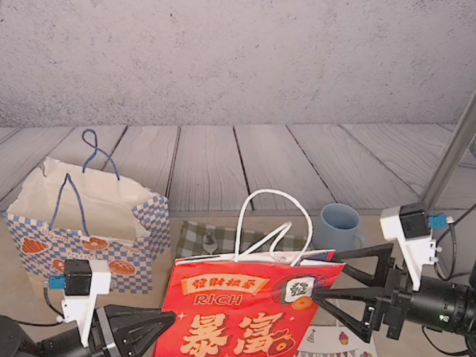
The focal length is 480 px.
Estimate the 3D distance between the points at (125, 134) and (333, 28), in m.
0.486
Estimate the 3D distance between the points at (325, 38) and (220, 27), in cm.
20.9
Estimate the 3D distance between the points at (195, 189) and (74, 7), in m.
0.508
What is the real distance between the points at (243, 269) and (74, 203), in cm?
36.4
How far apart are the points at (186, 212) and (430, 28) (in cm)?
66.5
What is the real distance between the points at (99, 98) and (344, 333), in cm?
71.4
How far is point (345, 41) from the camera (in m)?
0.936
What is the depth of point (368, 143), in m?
1.115
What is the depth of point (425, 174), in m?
1.180
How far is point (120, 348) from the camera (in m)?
0.538
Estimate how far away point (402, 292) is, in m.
0.514
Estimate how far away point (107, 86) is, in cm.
100.8
